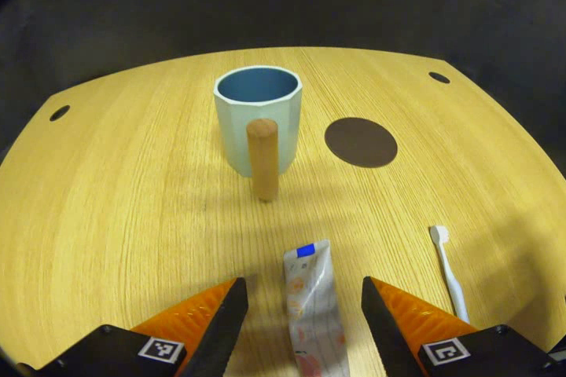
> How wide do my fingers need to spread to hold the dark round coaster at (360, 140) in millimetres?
Approximately 89 millimeters
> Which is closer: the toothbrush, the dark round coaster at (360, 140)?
The toothbrush
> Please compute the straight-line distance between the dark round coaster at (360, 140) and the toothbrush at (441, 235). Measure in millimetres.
Approximately 151 millimeters
